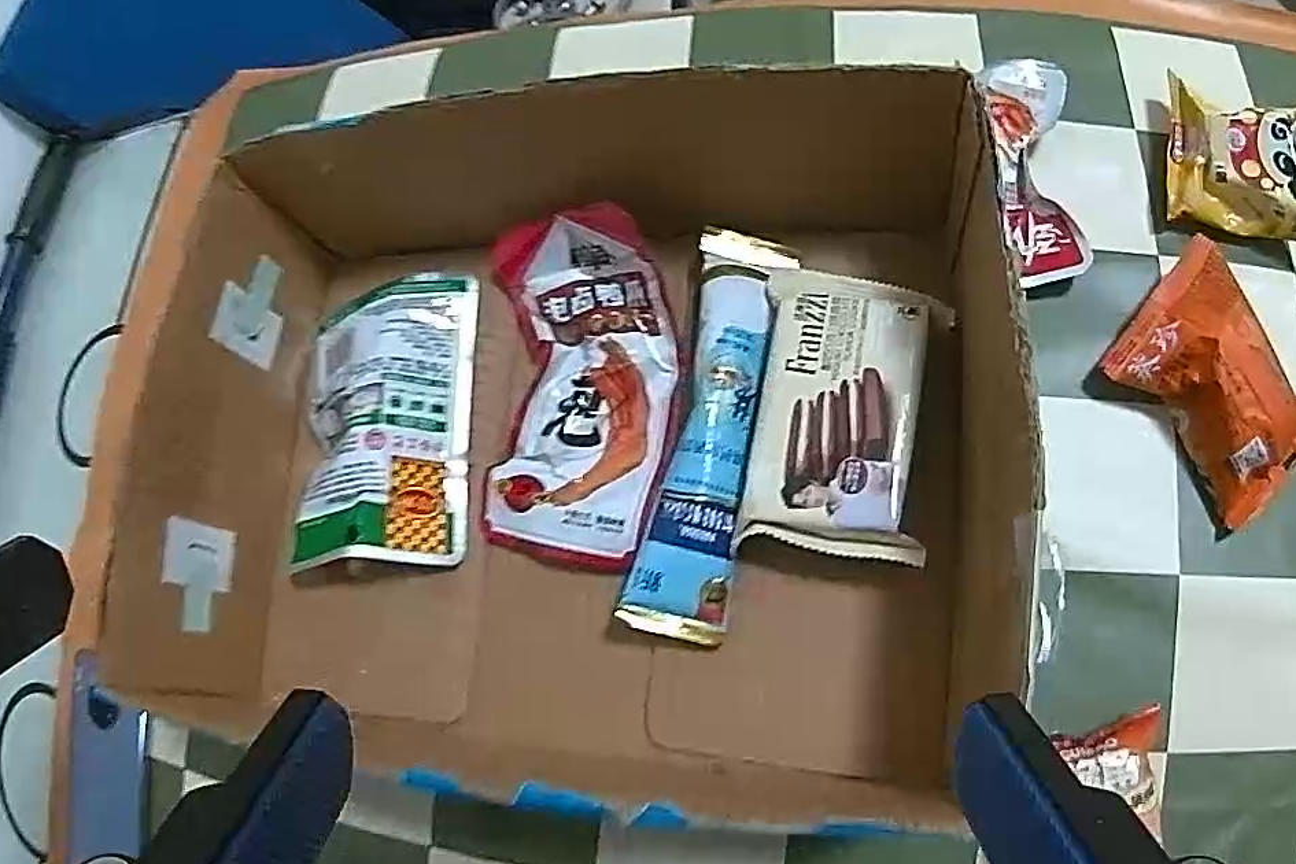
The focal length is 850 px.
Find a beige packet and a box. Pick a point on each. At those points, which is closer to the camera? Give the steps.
Beige packet: at (842, 377), depth ~ 31.4 cm
Box: at (491, 675), depth ~ 35.1 cm
Comparison: 31.4 < 35.1
Closer: beige packet
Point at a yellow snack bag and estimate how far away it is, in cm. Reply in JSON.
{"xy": [1230, 161], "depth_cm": 30.3}
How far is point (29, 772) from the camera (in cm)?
42.0
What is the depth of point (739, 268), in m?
0.349
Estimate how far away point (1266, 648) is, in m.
0.282
